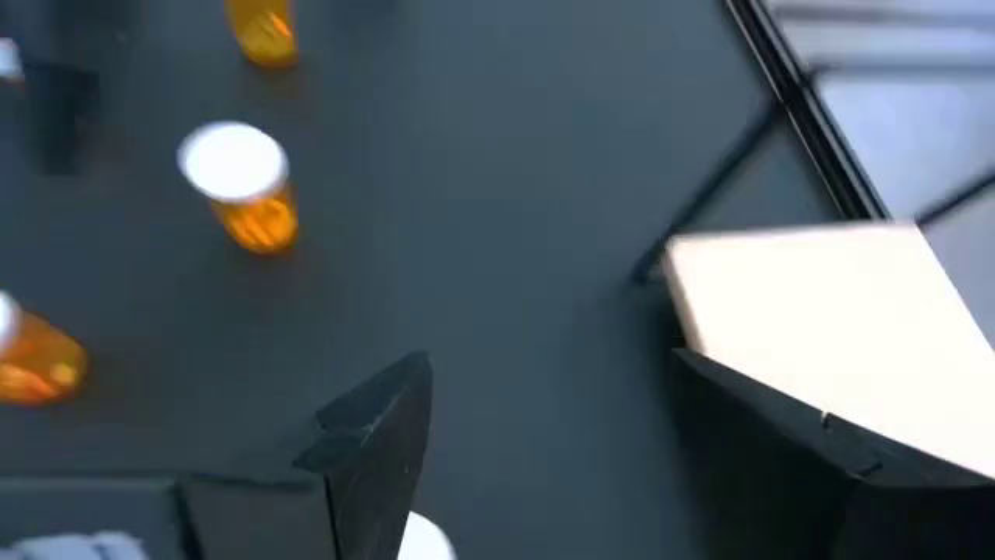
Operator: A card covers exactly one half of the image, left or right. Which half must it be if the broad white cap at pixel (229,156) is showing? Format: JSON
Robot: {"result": "right"}
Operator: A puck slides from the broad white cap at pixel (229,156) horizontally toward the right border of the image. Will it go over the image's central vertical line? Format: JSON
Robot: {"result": "yes"}
